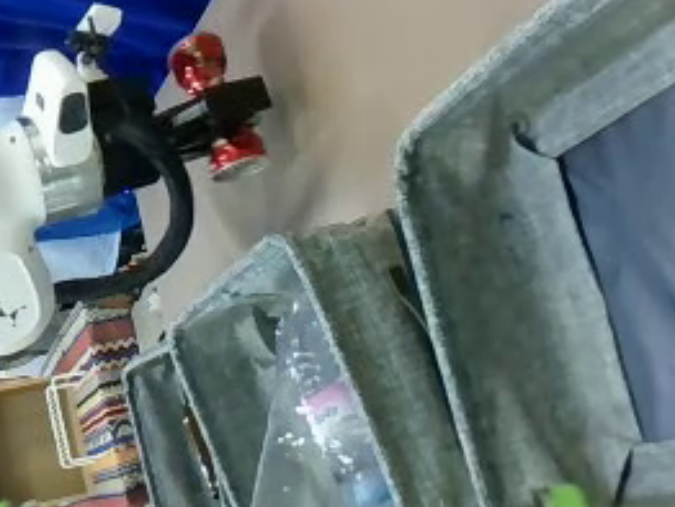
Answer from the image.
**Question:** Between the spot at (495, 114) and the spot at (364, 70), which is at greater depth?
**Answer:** The spot at (364, 70)

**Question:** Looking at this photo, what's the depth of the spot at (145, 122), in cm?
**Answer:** Approximately 68.7 cm

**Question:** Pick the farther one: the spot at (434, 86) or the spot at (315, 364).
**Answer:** The spot at (315, 364)

